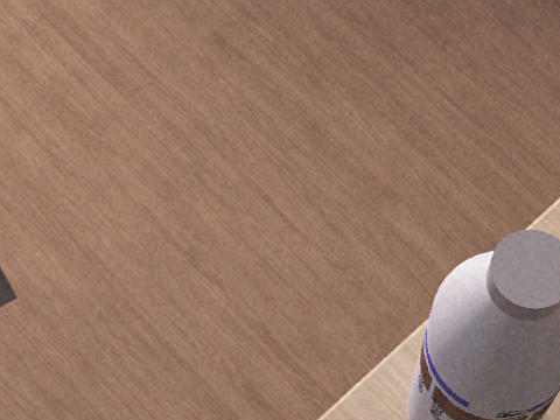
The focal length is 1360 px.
the depth at the bottle @ x=496, y=354?
A. 50.6 cm
B. 107.7 cm
C. 228.8 cm
D. 486.4 cm
A.
The spot at pixel x=552, y=338 — depth?
A. 15.7 cm
B. 50.3 cm
C. 28.1 cm
D. 90.2 cm
B.
Tell me how far into the scene the spot at pixel x=439, y=335 sits, measured from the camera.
A. 52.7 cm
B. 152.1 cm
C. 258.3 cm
D. 89.5 cm
A.
What's the z-distance of the spot at pixel x=421, y=307 from the camera?
A. 82.5 cm
B. 146.6 cm
C. 46.4 cm
D. 260.6 cm
B.
Distance of the spot at pixel x=166, y=396 from the lens?
A. 32.4 cm
B. 143.1 cm
C. 300.7 cm
D. 68.1 cm
B.
What's the spatial distance between the bottle @ x=496, y=354 and the spot at pixel x=424, y=342?
A. 9.0 cm
B. 6.2 cm
C. 4.3 cm
D. 13.1 cm
B.
